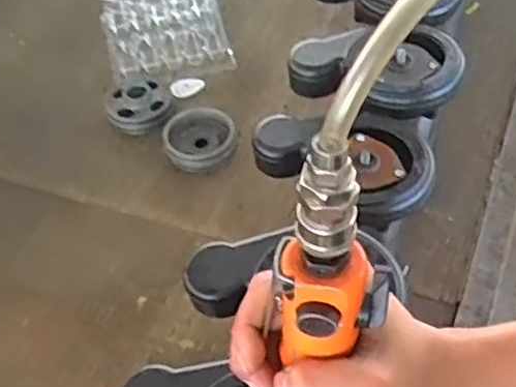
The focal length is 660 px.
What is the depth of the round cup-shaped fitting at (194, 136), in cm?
83.5
